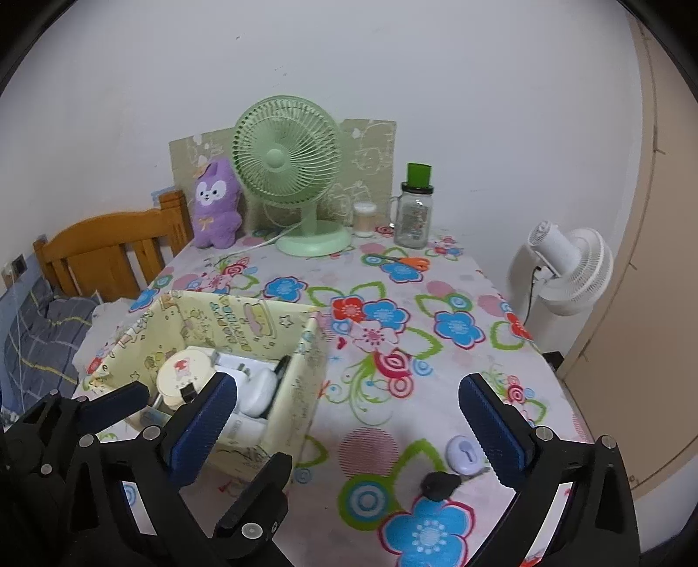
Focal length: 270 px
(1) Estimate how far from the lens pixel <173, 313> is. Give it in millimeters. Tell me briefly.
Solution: Pixel <173, 313> lies at roughly 276 millimeters from the camera.
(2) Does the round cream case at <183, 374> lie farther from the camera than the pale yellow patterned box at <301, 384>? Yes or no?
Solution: Yes.
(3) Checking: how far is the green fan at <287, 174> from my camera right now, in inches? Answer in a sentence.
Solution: The camera is separated from the green fan at <287, 174> by 16.2 inches.
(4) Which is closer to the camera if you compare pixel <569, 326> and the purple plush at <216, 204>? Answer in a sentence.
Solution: When pixel <569, 326> and the purple plush at <216, 204> are compared by distance to the camera, the closer is the purple plush at <216, 204>.
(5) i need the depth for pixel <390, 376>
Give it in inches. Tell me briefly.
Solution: The camera is separated from pixel <390, 376> by 11.9 inches.
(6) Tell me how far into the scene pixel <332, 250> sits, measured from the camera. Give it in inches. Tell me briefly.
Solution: Along the camera's viewing axis, pixel <332, 250> is 22.0 inches out.
